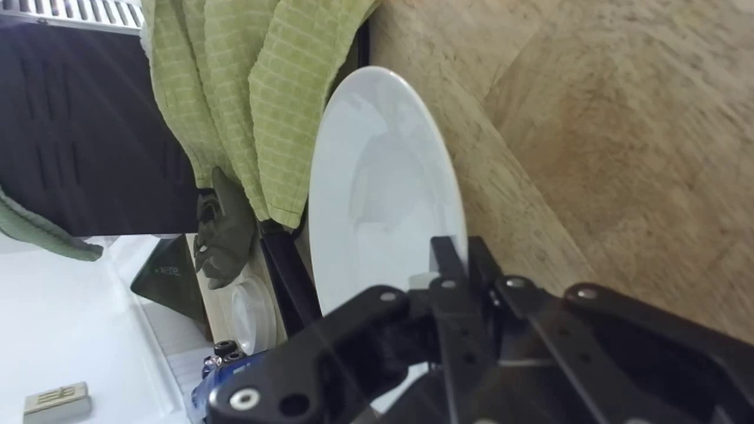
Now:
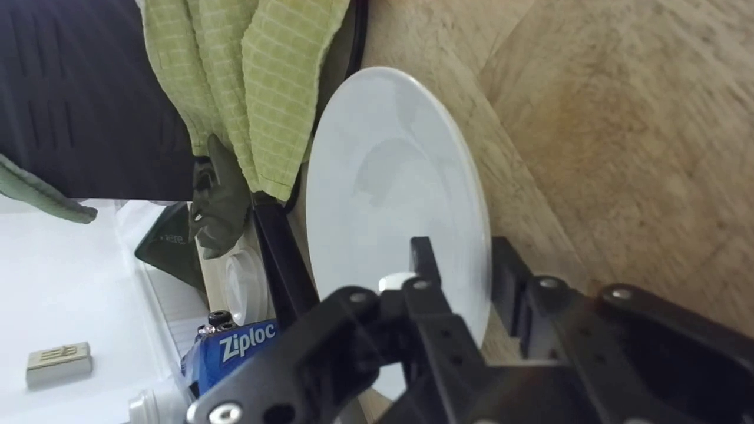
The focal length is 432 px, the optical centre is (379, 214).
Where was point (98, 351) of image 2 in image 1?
[96, 391]
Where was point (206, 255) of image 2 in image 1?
[211, 286]
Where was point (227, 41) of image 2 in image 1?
[233, 78]
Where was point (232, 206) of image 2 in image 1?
[237, 235]
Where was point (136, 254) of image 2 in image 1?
[132, 288]
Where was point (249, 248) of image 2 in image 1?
[255, 276]
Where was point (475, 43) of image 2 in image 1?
[478, 73]
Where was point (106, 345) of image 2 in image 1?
[104, 384]
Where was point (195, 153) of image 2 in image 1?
[199, 185]
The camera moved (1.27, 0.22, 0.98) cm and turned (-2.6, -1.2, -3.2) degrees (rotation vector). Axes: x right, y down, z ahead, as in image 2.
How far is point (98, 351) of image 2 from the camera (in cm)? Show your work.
Match in image 1: (96, 391)
Lens distortion: small
With the camera's turn undone = (96, 391) rotated by (2.6, 1.2, 3.2) degrees = (105, 351)
Parallax in x = 105 - 98 = 7 px, too small to triangulate
Depth: about 117.3 cm
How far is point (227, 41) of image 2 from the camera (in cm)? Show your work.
Match in image 1: (233, 78)
Lens distortion: small
With the camera's turn undone = (233, 78) rotated by (2.6, 1.2, 3.2) degrees = (249, 49)
Parallax in x = 249 - 227 = 22 px
Pixels from centre = 249 - 379 = -130 px
Depth = (focal length * move right - pixels from centre * move ahead) / parallax = (432 * 1.27 - (-130) * 0.98) / 22 = (548.64 - (-127.4)) / 22 = 676.04 / 22 = 30.7 cm
